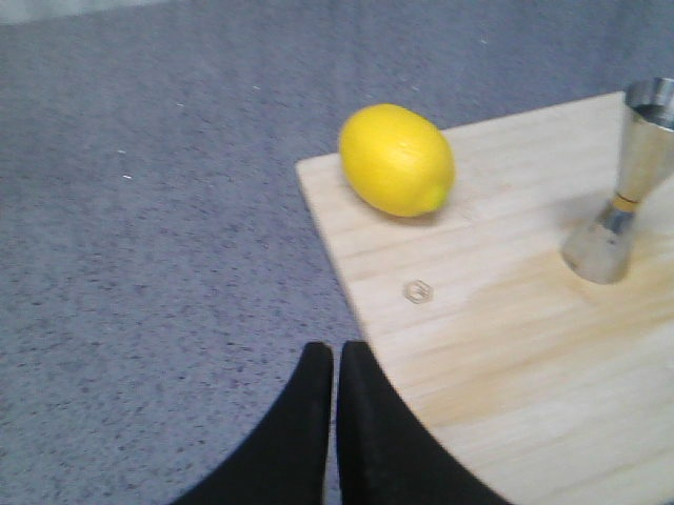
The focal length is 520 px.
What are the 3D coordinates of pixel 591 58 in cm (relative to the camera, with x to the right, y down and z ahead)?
(25.2, -17.2, 52.2)

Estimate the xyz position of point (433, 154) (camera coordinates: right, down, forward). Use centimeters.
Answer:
(5.8, -4.7, 31.6)

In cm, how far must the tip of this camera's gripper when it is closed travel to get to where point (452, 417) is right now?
17.1

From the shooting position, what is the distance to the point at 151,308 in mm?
329

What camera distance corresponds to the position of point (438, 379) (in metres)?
0.278

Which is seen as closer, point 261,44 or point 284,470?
point 284,470

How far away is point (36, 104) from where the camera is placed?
1.544 feet

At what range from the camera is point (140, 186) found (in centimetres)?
40.2

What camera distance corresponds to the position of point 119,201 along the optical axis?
0.391 meters

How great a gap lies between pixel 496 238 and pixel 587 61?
0.283 m

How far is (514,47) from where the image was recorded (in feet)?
1.757

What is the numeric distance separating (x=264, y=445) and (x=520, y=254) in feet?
0.956

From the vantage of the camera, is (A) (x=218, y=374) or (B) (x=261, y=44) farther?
(B) (x=261, y=44)

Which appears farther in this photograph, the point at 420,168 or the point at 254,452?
the point at 420,168

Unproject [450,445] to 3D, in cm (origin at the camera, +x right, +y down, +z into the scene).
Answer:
(5.5, 10.5, 25.6)

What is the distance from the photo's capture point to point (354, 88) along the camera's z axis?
489mm

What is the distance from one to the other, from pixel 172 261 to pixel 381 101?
240 mm

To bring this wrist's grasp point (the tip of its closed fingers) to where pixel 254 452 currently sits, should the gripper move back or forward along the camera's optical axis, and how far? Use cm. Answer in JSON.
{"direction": "back", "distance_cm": 4.4}

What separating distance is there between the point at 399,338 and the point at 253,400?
0.291 feet

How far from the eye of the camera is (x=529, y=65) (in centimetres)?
51.4

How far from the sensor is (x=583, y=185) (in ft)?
1.245

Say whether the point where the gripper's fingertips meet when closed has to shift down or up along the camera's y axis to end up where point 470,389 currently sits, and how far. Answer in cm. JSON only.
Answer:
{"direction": "down", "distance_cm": 5.0}

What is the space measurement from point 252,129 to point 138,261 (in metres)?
0.156

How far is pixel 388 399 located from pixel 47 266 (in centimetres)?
33.2

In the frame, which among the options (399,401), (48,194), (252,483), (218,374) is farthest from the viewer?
(48,194)

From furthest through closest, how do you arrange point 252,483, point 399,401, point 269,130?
point 269,130 → point 399,401 → point 252,483

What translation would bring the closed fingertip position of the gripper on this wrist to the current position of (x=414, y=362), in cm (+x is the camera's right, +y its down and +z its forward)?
(4.2, 3.9, 16.8)
